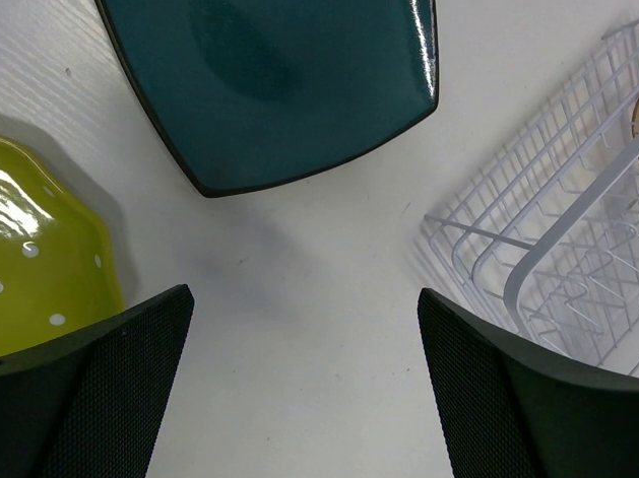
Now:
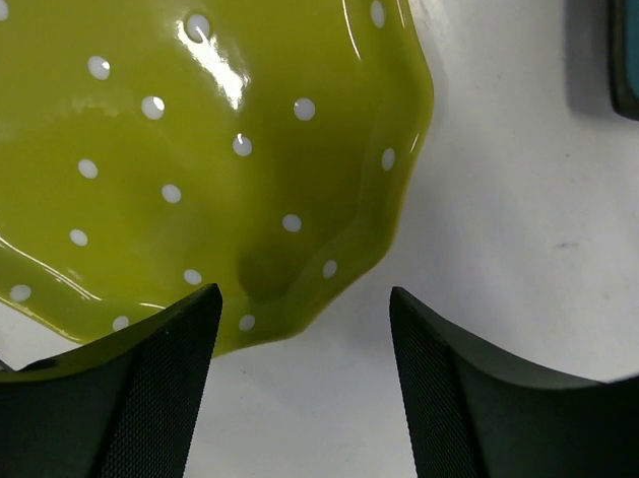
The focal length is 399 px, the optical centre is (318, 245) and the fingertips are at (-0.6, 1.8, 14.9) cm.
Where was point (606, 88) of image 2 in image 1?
[193, 186]
